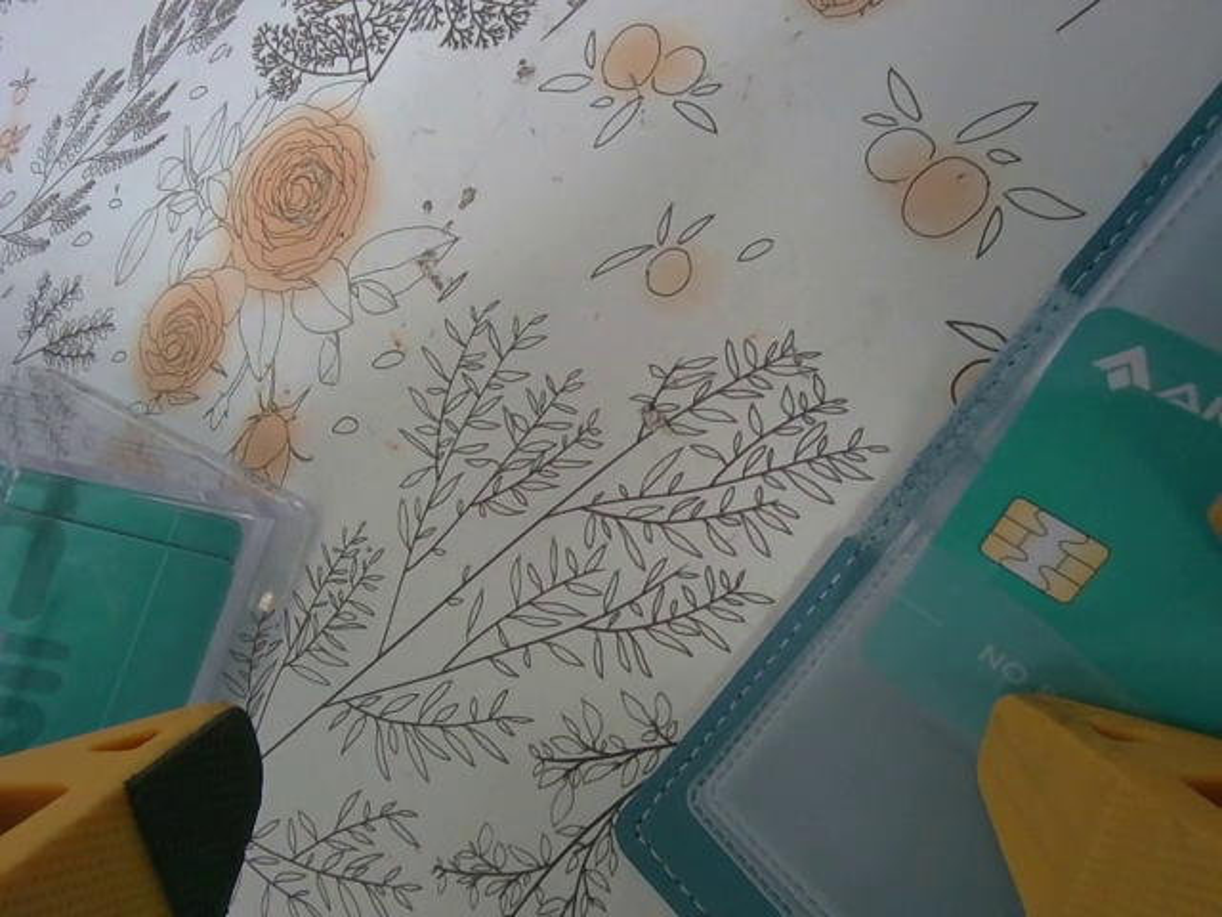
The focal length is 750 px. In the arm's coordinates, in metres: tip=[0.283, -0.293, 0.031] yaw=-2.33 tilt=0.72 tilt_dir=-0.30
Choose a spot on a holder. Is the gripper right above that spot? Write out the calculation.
Holder: at (841, 801)
Where the gripper would land: (675, 712)
Error right in the picture ≈ 0.024 m
Error up in the picture ≈ -0.011 m
Picture right, in the arm's axes = (cos(yaw), sin(yaw)) = (cos(-2.33), sin(-2.33)) = (-0.688, -0.725)
Picture up, in the arm's axes = (-sin(yaw), cos(yaw)) = (0.725, -0.688)
Move = error right · picture right + error up · picture up = 0.024 · (-0.688, -0.725) + (-0.011) · (0.725, -0.688) = (-0.024, -0.010) m
New position = tip + move = (0.283, -0.293) + (-0.024, -0.010) = (0.259, -0.303) m
Distance to move = √((-0.024)² + (-0.010)²) = 0.026 m
Lined up (within 0.02 m)? 0.026 ≥ 0.02, so no
